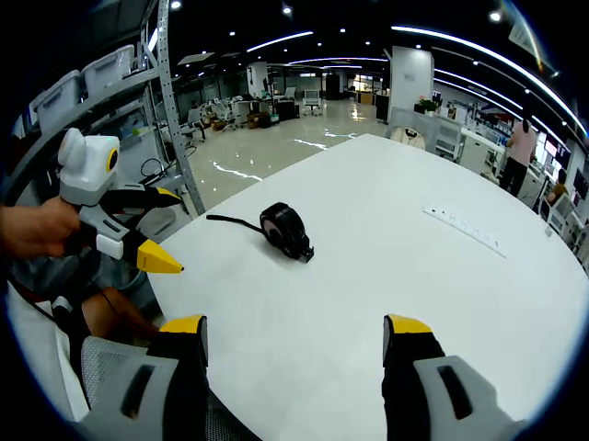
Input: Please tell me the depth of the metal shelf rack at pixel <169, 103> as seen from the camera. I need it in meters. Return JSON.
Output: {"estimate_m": 0.554}
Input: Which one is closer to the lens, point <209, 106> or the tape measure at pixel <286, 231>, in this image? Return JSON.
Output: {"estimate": "tape measure at pixel <286, 231>"}
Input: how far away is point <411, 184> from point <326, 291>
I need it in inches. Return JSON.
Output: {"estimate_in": 18.4}
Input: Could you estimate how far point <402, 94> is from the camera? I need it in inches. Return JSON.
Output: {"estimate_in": 152.7}
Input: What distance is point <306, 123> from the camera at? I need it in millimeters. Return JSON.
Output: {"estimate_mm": 4319}
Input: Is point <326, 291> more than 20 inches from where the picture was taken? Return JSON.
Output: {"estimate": false}
